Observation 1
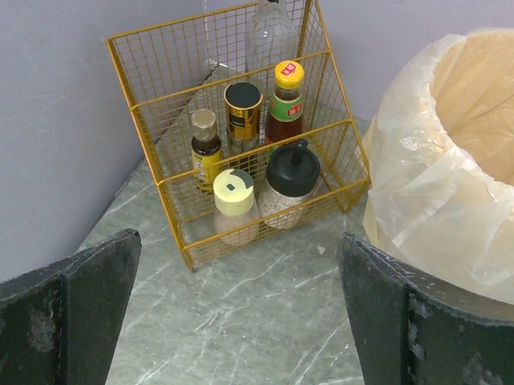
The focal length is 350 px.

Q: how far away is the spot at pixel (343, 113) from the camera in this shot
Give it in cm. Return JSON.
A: {"result_cm": 64.8}
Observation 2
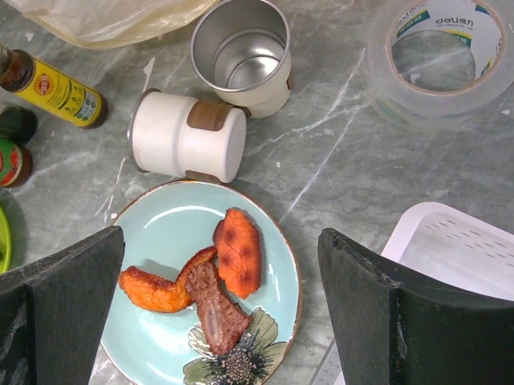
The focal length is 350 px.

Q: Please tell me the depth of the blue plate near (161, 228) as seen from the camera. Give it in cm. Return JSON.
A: {"result_cm": 33.1}
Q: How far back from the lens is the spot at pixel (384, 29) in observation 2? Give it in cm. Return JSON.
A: {"result_cm": 28.0}
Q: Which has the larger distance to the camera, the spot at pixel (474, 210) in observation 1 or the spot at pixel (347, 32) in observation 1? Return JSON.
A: {"result": "spot at pixel (347, 32) in observation 1"}
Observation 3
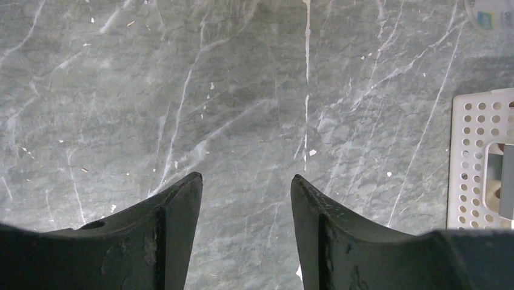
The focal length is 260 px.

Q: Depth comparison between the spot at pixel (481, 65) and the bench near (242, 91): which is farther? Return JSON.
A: {"result": "spot at pixel (481, 65)"}
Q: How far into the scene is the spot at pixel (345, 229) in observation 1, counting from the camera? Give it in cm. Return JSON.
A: {"result_cm": 53.9}
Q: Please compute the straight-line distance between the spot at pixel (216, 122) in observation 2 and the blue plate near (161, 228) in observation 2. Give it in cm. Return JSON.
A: {"result_cm": 12.3}
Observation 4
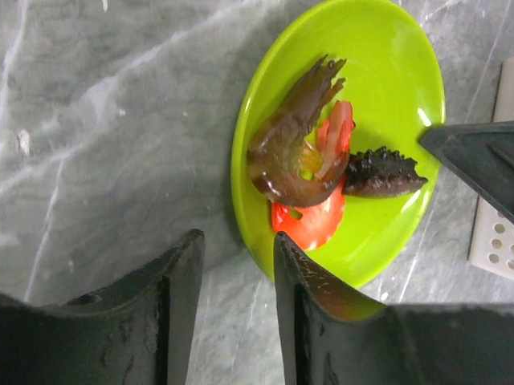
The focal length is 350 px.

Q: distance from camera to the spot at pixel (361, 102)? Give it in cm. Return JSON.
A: {"result_cm": 18.9}
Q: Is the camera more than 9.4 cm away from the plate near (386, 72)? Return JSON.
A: {"result": true}
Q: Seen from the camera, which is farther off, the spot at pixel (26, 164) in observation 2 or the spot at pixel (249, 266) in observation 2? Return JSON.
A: {"result": "spot at pixel (26, 164) in observation 2"}
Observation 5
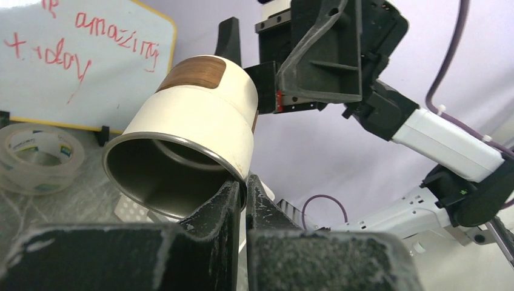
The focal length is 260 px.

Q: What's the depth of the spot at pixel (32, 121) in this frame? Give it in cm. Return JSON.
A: {"result_cm": 43.8}
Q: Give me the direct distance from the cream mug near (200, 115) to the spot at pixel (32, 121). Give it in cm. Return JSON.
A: {"result_cm": 47.0}
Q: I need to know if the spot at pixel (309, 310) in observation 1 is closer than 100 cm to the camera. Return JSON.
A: {"result": true}
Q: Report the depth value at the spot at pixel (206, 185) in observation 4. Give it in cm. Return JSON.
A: {"result_cm": 15.0}
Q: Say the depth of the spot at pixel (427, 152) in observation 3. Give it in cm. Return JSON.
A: {"result_cm": 33.9}
